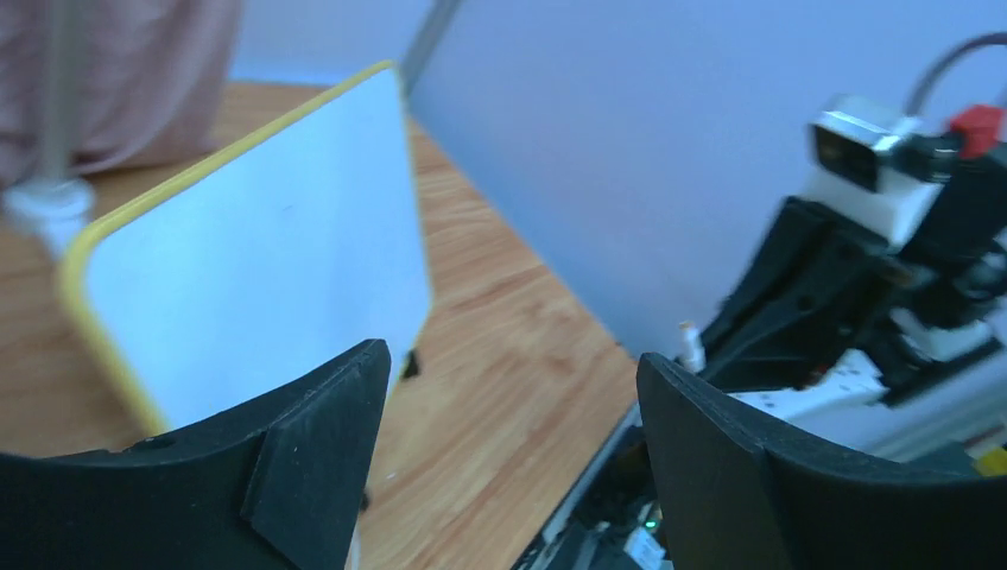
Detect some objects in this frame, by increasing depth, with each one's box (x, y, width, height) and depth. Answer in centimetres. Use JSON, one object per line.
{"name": "white board", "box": [63, 64, 369, 367], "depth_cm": 32.4}
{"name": "white pole stand", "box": [2, 178, 93, 82], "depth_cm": 41.8}
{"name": "pink curtain", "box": [0, 0, 242, 186], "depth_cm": 42.0}
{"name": "white board", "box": [411, 0, 596, 451], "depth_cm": 81.6}

